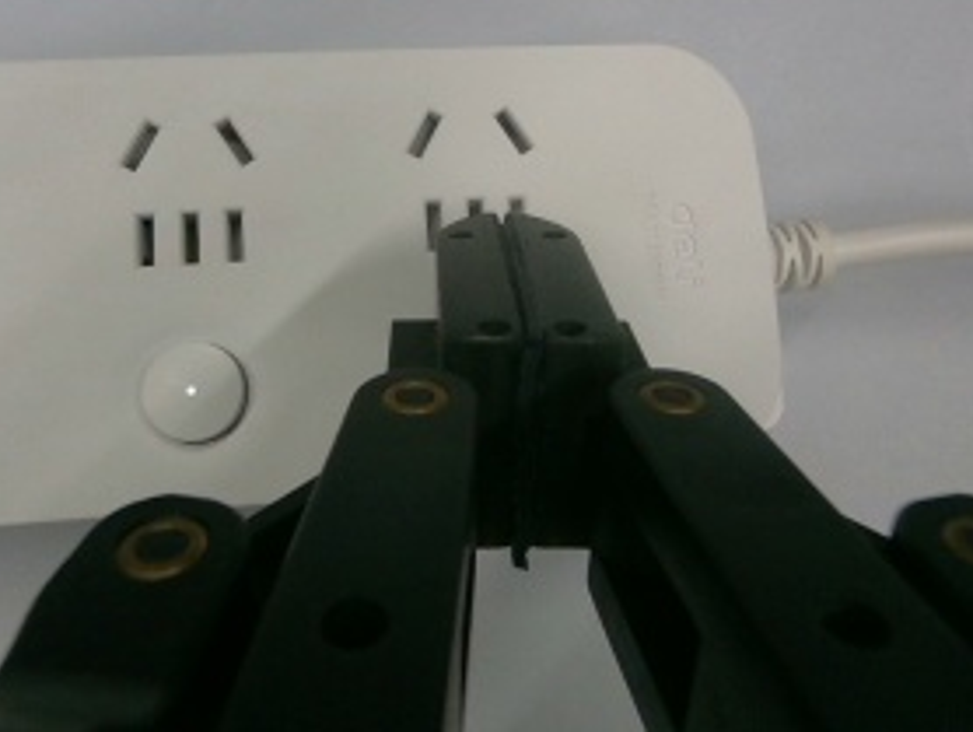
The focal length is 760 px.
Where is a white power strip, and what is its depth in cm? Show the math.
Position in the image: (68, 267)
Opposite edges: (232, 57), (244, 501)
Size in the image = sqrt((244 - 232)^2 + (501 - 57)^2) = 444 px
True size ≈ 6.7 cm
Depth = focal length * true size / size in the image = 760 * 6.7 / 444 = 11.5 cm
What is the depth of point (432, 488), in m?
0.064
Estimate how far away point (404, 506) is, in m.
0.062
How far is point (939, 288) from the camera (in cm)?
15.6
